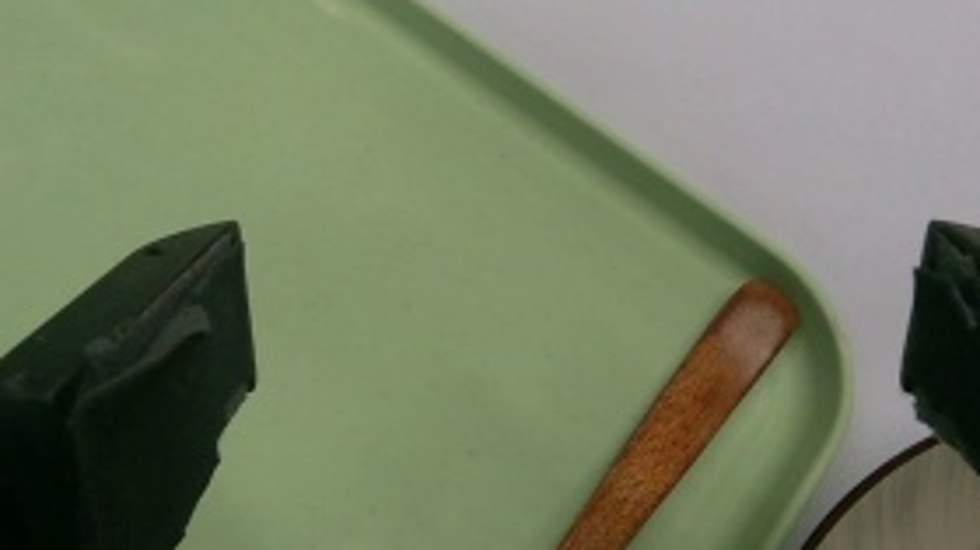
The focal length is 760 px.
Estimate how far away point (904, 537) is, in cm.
14.4
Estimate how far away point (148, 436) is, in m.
0.069
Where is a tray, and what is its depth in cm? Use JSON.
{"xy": [96, 64], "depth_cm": 21.4}
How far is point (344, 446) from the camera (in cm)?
16.7
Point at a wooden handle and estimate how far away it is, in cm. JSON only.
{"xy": [747, 331], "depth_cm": 18.1}
